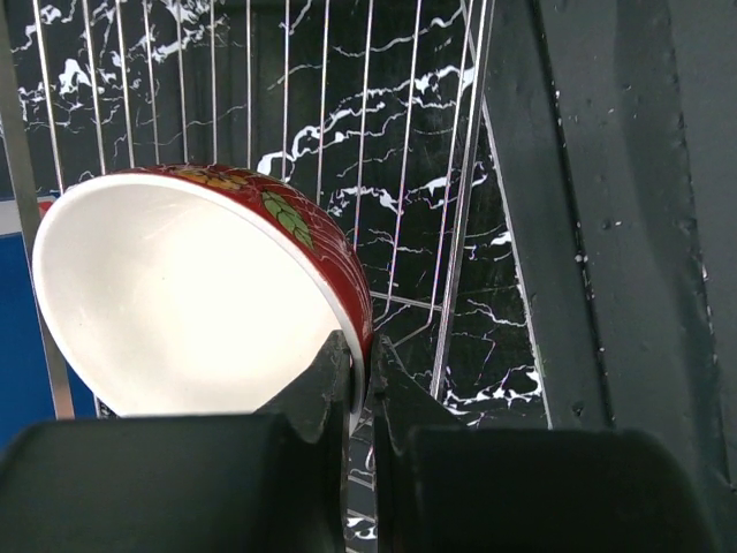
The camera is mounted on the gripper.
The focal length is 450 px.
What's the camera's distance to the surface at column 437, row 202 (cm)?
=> 30.9 cm from the camera.
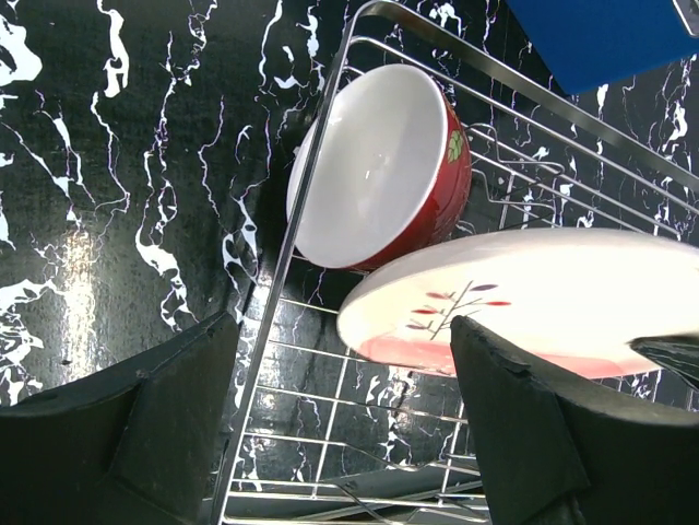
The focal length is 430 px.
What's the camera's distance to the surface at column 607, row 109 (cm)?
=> 42.5 cm from the camera.
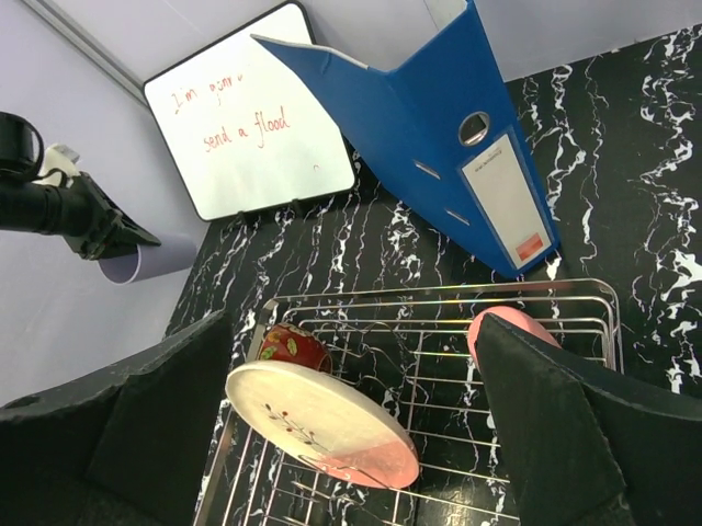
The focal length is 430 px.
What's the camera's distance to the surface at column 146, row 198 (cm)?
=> 87.1 cm from the camera.
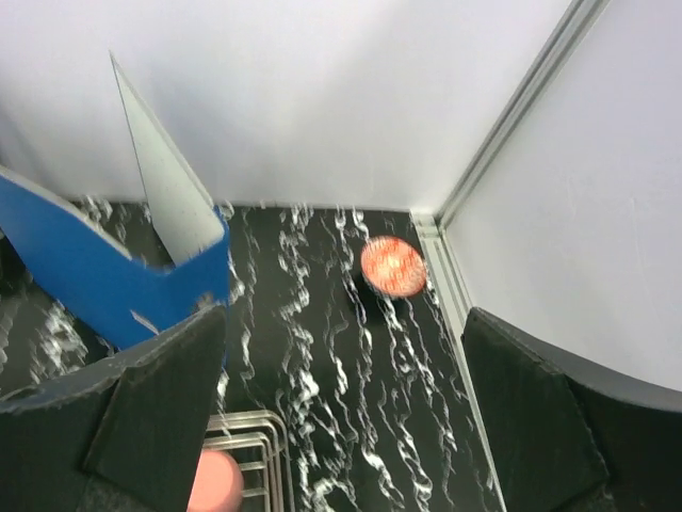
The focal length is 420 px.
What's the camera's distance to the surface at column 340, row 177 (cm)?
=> 77.9 cm from the camera.
